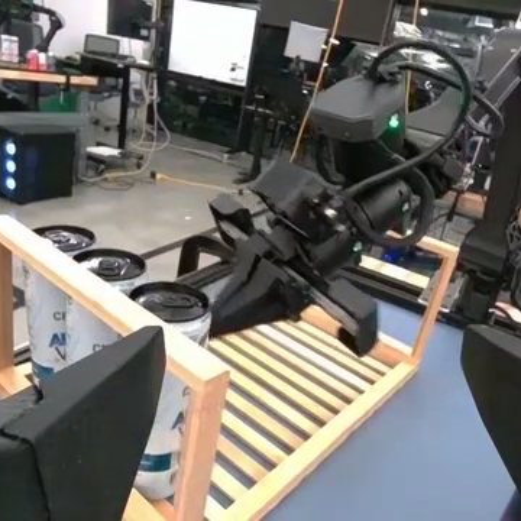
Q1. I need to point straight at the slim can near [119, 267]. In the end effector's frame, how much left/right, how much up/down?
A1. You'd move 12.2 cm left and 6.4 cm down.

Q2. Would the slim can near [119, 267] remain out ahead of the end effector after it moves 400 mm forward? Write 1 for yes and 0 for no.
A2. 0

